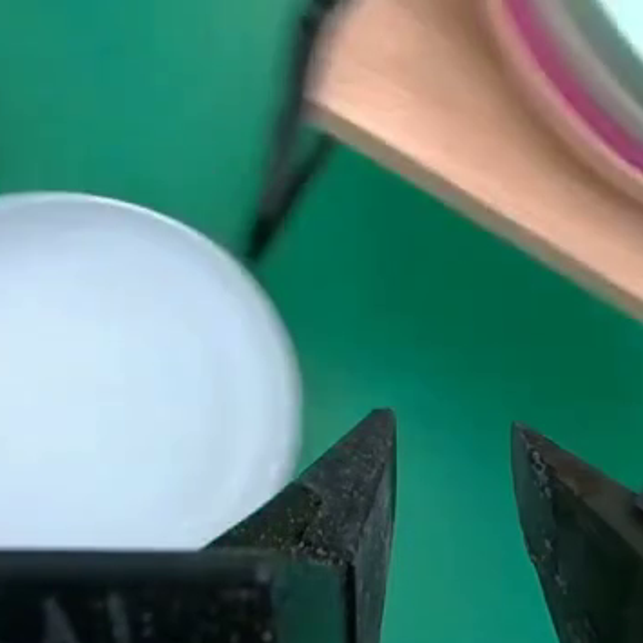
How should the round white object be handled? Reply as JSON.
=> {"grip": "hold it by the rim", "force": "gentle", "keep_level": true}
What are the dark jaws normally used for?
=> They are used for gripping and picking up objects.
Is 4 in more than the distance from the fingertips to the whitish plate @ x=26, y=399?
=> no
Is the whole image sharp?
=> No, much of the scene beyond the gripper is blurry.
